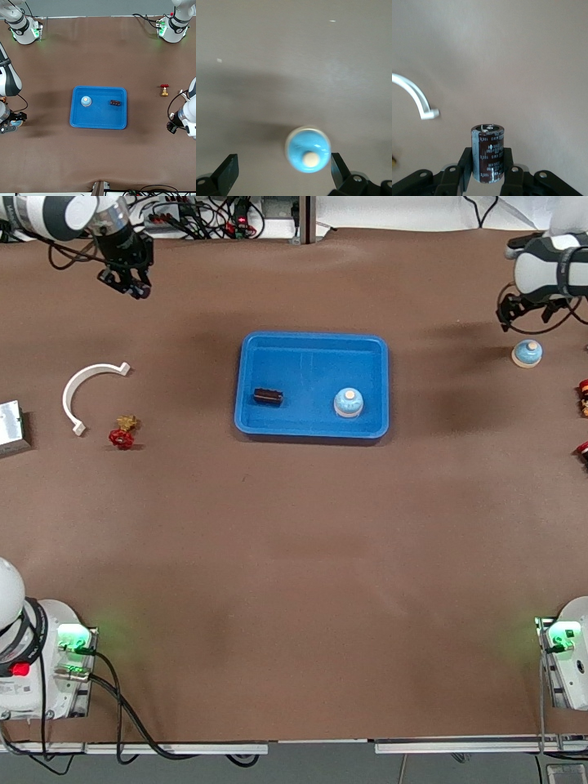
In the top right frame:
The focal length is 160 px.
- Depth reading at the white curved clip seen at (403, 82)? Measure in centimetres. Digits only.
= 28.7
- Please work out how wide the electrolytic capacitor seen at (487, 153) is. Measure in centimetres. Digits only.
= 2.7
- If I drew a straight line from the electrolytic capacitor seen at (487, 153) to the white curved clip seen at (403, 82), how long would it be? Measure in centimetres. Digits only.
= 23.4
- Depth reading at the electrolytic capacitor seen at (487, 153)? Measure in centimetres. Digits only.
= 13.6
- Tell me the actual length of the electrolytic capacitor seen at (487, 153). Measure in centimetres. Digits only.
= 5.1
